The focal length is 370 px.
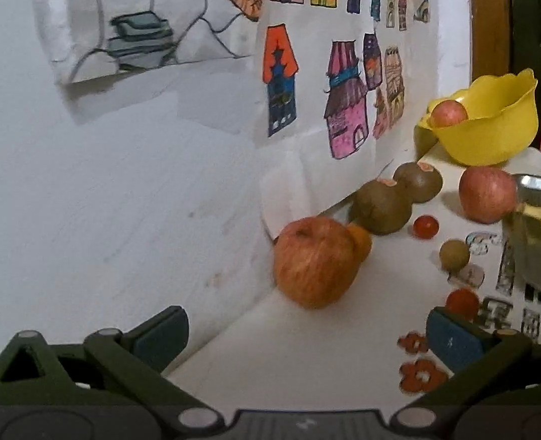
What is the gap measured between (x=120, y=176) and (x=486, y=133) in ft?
1.563

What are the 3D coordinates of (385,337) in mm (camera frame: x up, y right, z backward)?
(-79, 76, -232)

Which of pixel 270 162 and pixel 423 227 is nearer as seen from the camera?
pixel 270 162

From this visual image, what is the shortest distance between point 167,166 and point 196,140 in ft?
0.081

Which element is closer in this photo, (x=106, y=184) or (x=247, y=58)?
(x=106, y=184)

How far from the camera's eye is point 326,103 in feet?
1.017

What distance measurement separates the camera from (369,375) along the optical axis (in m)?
0.205

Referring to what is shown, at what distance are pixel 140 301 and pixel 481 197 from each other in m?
0.333

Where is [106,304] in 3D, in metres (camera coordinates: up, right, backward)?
(-0.043, -0.086, -0.177)

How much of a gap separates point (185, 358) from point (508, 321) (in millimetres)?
228

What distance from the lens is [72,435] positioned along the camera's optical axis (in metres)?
0.050

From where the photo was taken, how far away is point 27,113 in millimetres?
126

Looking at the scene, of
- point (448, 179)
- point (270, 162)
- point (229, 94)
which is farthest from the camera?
point (448, 179)

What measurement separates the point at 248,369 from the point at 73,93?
18.1 cm

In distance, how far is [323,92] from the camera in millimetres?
303

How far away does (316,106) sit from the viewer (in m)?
0.299

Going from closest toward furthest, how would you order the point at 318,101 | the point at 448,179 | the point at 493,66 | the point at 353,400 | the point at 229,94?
1. the point at 353,400
2. the point at 229,94
3. the point at 318,101
4. the point at 448,179
5. the point at 493,66

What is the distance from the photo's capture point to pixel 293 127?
28.0 centimetres

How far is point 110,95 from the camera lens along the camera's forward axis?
15.7 cm

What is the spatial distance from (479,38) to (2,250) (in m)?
0.775

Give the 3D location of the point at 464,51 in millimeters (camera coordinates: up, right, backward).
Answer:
(338, 379, -612)

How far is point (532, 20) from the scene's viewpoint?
25.38 inches

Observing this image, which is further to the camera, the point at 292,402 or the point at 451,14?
the point at 451,14
